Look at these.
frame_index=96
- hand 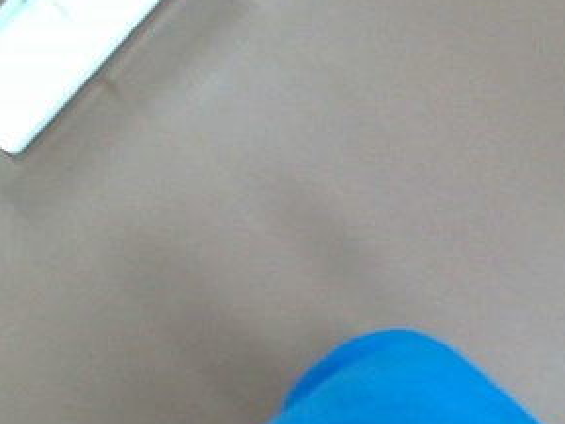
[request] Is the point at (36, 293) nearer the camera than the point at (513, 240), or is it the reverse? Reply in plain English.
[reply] Looking at the point at (36, 293) and the point at (513, 240), the camera sits closer to the point at (513, 240).
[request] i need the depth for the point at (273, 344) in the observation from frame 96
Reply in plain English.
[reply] The picture puts the point at (273, 344) in the observation from frame 96 at a depth of 0.54m.
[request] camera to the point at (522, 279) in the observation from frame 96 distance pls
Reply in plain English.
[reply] The range from the camera to the point at (522, 279) in the observation from frame 96 is 0.51m.
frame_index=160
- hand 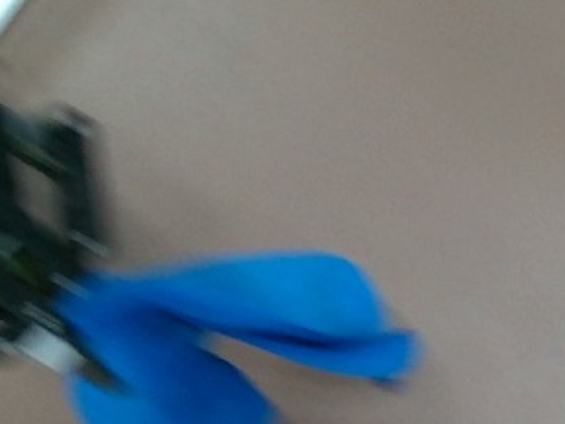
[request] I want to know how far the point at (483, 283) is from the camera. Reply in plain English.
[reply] From the viewpoint of this photo, the point at (483, 283) is 0.50m away.
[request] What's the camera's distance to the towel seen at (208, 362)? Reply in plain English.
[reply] The camera sees the towel seen at (208, 362) at a depth of 0.38m.
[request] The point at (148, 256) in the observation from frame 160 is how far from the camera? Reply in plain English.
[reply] The distance from the camera to the point at (148, 256) in the observation from frame 160 comes out to 0.57m.
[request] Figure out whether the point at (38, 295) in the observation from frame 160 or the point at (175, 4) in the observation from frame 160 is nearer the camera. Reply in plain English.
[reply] Comparing the point at (175, 4) in the observation from frame 160 with the point at (38, 295) in the observation from frame 160, the nearer to the camera is the point at (38, 295) in the observation from frame 160.
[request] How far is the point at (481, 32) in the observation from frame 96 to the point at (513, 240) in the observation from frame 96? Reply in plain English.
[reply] The straight-line distance between the point at (481, 32) in the observation from frame 96 and the point at (513, 240) in the observation from frame 96 is 0.16m.
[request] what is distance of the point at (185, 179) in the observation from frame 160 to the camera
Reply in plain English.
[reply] Looking through the camera, the point at (185, 179) in the observation from frame 160 is about 0.57m away.
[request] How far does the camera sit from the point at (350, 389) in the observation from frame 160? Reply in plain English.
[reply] As far as I can tell, the point at (350, 389) in the observation from frame 160 is 0.50m from the camera.
